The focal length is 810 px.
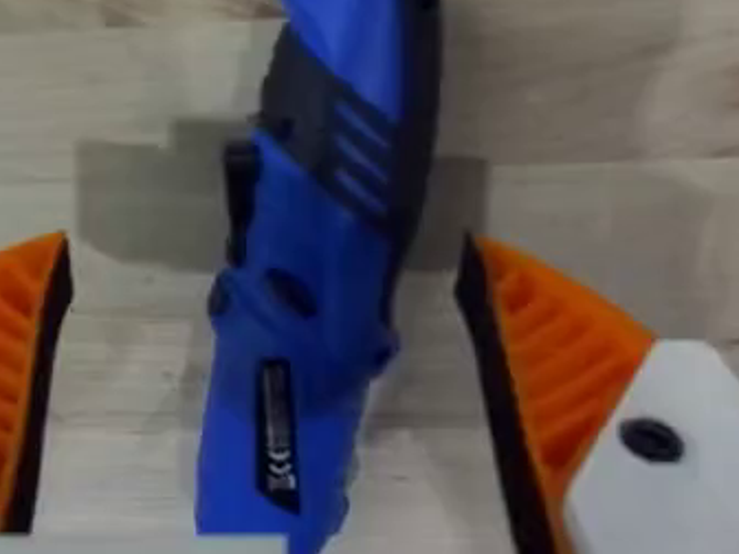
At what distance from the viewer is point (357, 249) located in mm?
198

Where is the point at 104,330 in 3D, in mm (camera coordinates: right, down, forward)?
(-90, 19, 264)

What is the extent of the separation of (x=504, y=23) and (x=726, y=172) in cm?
8.0

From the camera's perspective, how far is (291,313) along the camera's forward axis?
0.20 metres

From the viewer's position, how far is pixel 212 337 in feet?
0.88

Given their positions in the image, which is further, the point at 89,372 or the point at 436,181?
the point at 89,372

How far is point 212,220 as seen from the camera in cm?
25.0

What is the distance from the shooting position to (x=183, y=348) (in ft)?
0.88

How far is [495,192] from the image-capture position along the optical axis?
0.820ft

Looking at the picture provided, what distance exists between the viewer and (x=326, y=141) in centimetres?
19.4

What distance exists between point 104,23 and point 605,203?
15.8cm

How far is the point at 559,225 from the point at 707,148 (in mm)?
46

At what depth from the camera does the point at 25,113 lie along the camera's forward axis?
0.23 metres

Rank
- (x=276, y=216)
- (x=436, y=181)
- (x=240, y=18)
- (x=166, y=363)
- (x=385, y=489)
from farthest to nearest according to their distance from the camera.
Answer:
(x=385, y=489)
(x=166, y=363)
(x=436, y=181)
(x=240, y=18)
(x=276, y=216)

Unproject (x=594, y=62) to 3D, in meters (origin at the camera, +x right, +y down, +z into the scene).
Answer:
(0.063, -0.061, 0.234)

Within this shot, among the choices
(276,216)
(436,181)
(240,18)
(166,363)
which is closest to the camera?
(276,216)

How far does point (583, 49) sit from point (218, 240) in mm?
121

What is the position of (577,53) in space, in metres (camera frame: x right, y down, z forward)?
(0.058, -0.063, 0.233)

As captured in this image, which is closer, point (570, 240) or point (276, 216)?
point (276, 216)

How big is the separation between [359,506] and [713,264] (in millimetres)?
143

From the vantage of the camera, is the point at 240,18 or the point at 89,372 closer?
the point at 240,18

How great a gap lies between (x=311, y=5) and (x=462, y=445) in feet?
0.54

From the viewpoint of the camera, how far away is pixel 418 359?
27.3cm
